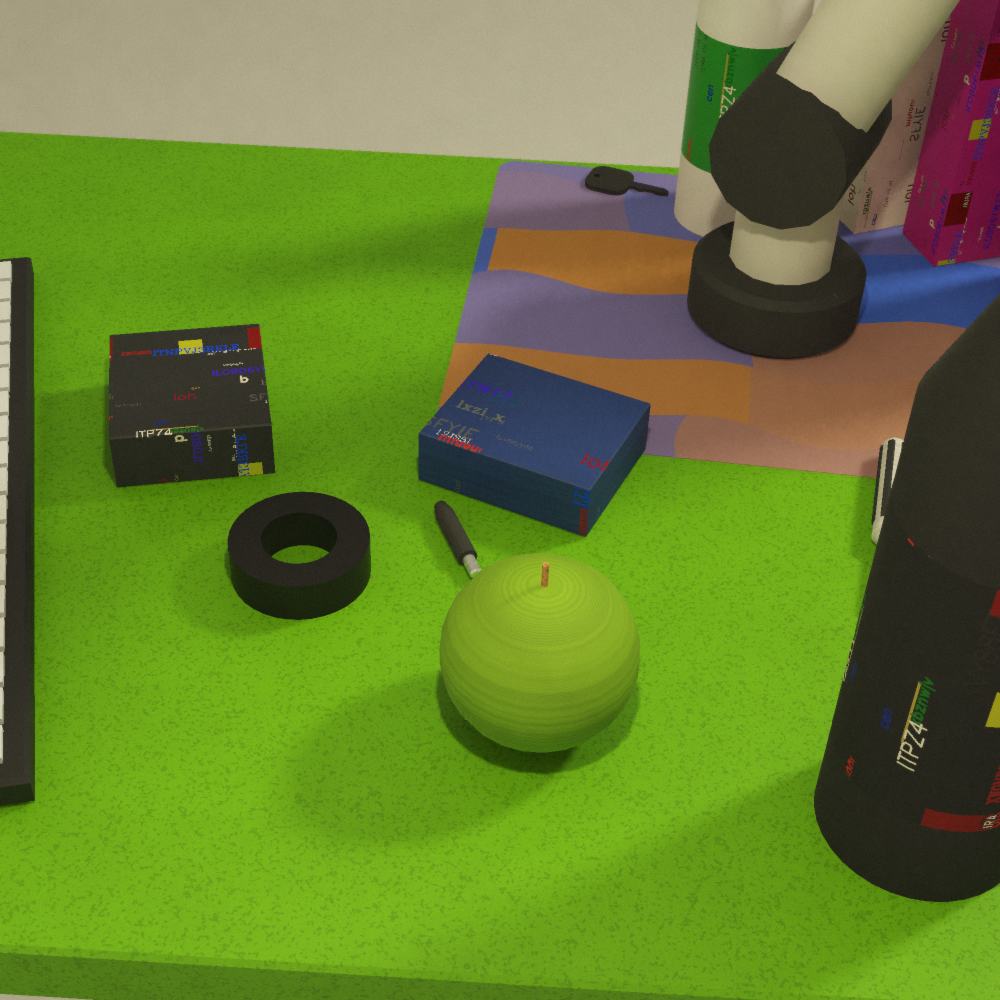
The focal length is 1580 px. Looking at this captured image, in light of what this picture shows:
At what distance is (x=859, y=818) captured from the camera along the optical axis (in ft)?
1.811

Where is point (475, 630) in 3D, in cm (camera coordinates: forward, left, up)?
(57.0, 0.9, -4.7)

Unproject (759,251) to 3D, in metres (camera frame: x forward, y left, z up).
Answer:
(0.788, -0.129, 0.124)

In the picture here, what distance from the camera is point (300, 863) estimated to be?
562 mm

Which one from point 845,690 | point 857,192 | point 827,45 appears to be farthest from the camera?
point 857,192

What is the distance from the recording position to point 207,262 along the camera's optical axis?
85.8cm

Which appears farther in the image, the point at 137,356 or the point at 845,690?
the point at 137,356

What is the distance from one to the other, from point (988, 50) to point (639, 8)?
2600 millimetres

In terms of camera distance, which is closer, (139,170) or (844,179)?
(844,179)

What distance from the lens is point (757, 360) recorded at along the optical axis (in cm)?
80.5

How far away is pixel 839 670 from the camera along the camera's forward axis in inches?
25.29

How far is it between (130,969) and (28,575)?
0.185 m

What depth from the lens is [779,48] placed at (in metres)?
0.818

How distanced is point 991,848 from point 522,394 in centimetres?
29.7

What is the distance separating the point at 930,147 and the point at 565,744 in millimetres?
449

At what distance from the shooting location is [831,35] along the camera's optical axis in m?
0.708

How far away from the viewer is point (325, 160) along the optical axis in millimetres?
947
